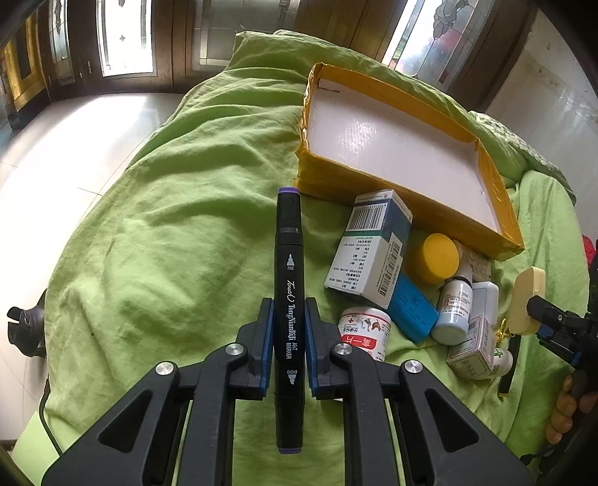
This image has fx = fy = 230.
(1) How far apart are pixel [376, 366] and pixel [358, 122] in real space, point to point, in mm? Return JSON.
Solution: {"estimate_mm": 278}
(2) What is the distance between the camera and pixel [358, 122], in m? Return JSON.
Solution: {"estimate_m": 0.255}
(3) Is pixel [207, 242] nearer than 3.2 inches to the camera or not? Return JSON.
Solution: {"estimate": false}
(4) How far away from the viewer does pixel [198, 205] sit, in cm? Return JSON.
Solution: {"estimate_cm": 14.4}
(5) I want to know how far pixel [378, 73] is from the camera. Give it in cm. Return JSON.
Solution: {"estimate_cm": 28.5}
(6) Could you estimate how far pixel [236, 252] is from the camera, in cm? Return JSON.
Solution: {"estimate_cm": 14.4}
